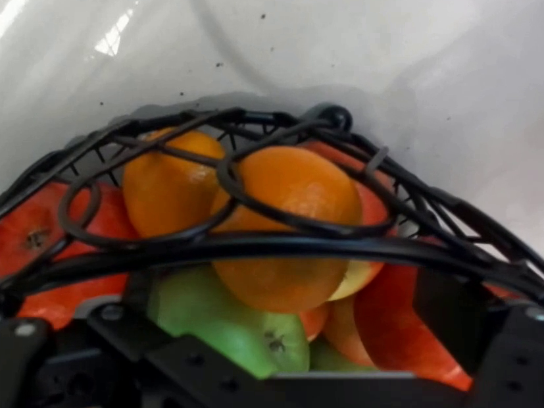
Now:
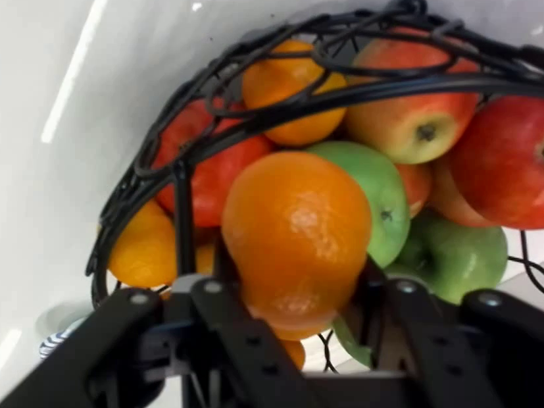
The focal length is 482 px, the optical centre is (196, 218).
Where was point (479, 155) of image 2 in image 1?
[391, 309]
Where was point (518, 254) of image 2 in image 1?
hidden
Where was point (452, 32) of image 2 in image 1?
[382, 166]
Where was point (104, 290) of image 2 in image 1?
out of view
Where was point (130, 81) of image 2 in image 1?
out of view
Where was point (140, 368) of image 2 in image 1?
on the gripper
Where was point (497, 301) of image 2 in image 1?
on the gripper
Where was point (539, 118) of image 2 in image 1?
hidden
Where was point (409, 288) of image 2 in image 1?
on the gripper
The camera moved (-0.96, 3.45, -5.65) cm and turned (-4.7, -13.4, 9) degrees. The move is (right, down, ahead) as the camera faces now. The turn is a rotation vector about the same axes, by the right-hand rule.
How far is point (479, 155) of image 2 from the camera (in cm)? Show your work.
Same point in image 1: (391, 309)
Lens distortion: small
Without the rotation = (391, 309) rotated by (4.7, 13.4, -9) degrees = (546, 233)
Shift in y = 233 - 155 = 78 px
Pixels from centre = 233 - 218 = 15 px
Depth = (focal length * move down - pixels from centre * move ahead) / shift = (482 * 3.45 - 15 * (-5.65)) / 78 = (1662.9 - (-84.75)) / 78 = 1747.65 / 78 = 22.4 cm
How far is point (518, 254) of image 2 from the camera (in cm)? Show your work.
Same point in image 1: hidden, so can't triangulate
Depth ~ 43.2 cm
